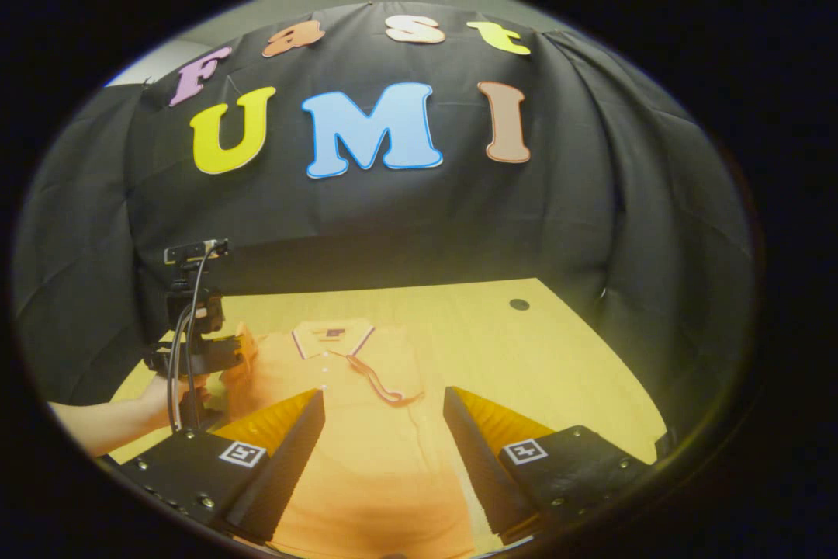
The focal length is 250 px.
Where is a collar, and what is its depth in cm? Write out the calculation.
Location: (339, 336)
Endpoints: (294, 341), (369, 336)
Size in pixels = √((369 - 294)² + (341 - 336)²) = 75 px
Real size ≈ 15.5 cm
Depth = focal length × real size / size in pixels = 250 × 15.5 / 75 = 51.7 cm
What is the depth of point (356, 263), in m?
0.661
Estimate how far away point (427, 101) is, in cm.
46.0
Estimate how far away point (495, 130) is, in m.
0.482
